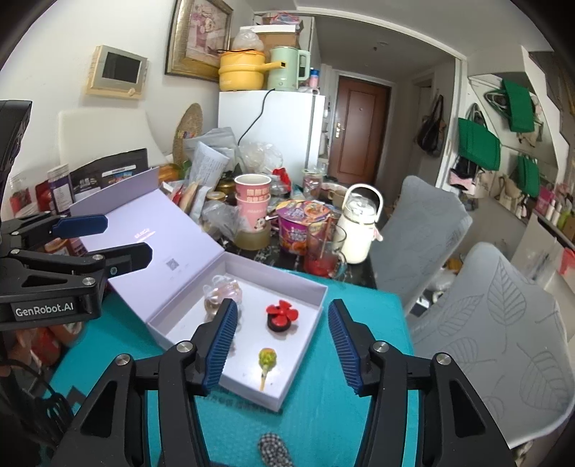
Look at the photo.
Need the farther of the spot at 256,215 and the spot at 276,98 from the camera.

the spot at 276,98

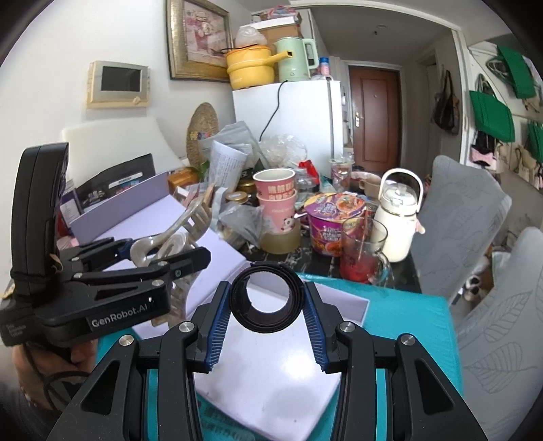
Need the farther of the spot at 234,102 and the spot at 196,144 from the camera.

the spot at 234,102

